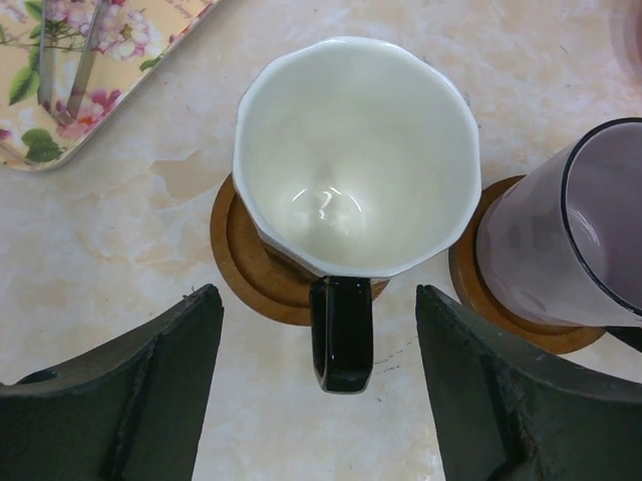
Tool tip moves 80 mm along its heading. Still short of the brown coaster at column 560, row 340 afterwards? True or false? -> false
Lateral offset, tool tip to the brown coaster at column 560, row 340? Tell me briefly. -> From here, 139 mm to the right.
